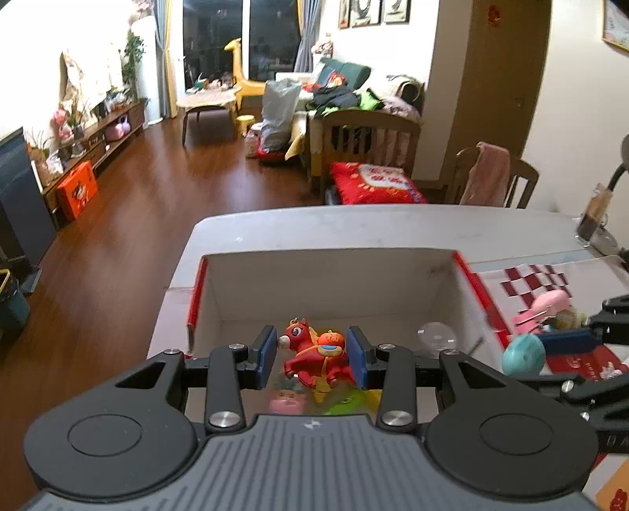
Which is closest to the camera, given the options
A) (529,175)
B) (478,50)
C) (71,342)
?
(529,175)

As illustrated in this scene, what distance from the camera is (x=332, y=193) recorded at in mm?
1217

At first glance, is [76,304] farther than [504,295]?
Yes

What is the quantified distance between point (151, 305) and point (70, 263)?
791 millimetres

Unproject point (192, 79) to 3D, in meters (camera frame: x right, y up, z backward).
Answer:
(-1.883, 2.897, -3.727)

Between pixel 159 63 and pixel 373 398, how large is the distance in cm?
485.7

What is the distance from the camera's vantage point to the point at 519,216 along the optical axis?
609 millimetres

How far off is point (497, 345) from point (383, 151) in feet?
5.48

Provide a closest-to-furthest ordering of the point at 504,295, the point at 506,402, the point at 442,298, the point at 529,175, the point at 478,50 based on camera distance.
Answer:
the point at 506,402
the point at 442,298
the point at 504,295
the point at 529,175
the point at 478,50

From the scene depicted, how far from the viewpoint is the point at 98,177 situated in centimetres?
228.3

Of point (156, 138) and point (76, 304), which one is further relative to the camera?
point (156, 138)

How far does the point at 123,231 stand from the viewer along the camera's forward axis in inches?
66.12

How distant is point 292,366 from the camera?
141mm

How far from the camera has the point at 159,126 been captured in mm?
3507

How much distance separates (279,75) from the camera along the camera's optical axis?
12.541 ft

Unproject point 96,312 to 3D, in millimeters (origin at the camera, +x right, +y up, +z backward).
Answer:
(-1080, -252, -1178)

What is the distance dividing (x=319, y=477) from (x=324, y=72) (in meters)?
4.00

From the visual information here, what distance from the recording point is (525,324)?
343 mm

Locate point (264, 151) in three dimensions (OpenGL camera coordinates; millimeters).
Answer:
(-395, 949, -2372)

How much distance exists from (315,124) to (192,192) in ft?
3.47

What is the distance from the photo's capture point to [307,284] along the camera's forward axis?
1.052ft

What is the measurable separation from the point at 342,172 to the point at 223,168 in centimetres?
156.9
